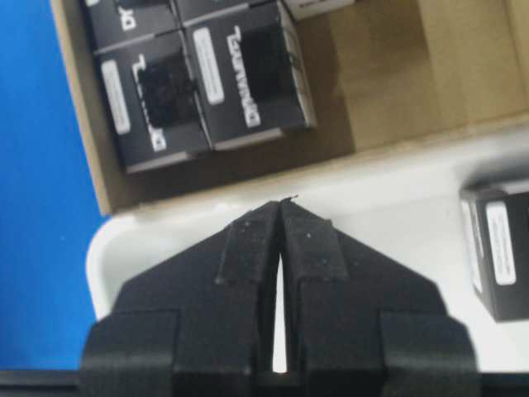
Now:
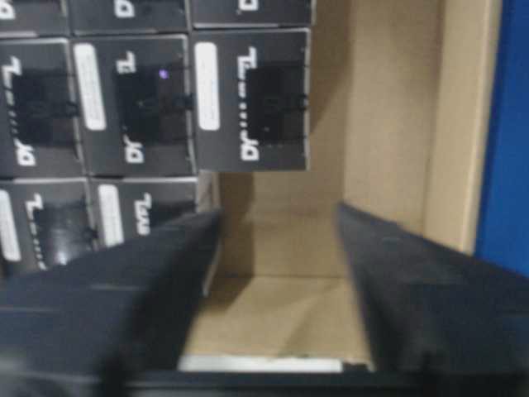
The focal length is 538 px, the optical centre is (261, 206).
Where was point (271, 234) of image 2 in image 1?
[364, 102]
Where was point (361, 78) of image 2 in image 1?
out of view
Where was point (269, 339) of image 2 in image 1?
[382, 160]
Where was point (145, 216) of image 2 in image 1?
[237, 54]
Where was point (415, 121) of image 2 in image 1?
out of view
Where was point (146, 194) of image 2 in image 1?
[235, 32]
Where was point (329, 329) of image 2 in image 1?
[443, 143]
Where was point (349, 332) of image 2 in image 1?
[465, 138]
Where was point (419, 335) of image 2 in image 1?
on the gripper
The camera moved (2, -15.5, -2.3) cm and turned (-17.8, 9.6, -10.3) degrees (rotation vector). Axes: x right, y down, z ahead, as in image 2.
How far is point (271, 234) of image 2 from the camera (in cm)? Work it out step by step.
Match in image 1: (364, 102)
Lens distortion: small
With the camera's turn undone = (364, 102) rotated by (17.8, -9.6, 10.3) degrees = (313, -69)
Parallax in y = -69 - 234 = -303 px
Pixels from centre = -69 - 206 = -275 px
Depth = (focal length * move down - pixels from centre * move ahead) / parallax = (538 * (-15.5) - (-275) * (-2.3)) / (-303) = (-8339 - 632.5) / (-303) = -8971.5 / (-303) = 29.6 cm
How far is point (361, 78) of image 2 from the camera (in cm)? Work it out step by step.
Match in image 1: out of view, so can't triangulate
Depth by eye: about 26.2 cm
